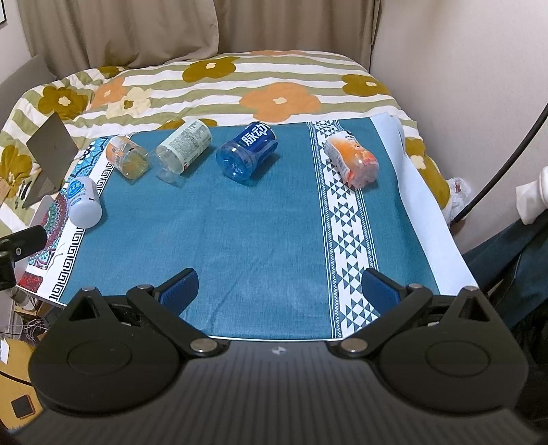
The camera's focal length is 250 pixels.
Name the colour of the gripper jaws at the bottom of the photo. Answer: The gripper jaws are black with blue tips.
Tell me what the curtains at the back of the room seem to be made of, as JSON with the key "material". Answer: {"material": "fabric"}
Depth reading at the blue cup at (247, 154)? Answer: ~36.0 cm.
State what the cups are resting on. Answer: A cloth-covered table
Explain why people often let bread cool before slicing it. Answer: Cooling lets the crumb set, so the bread slices cleanly instead of turning gummy or squashing.
Where along the depth axis is the orange-white cup at (353, 160), counting from the camera? Answer: ~35.2 cm.
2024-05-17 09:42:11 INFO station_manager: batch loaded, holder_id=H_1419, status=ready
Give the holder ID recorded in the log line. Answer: H_1419
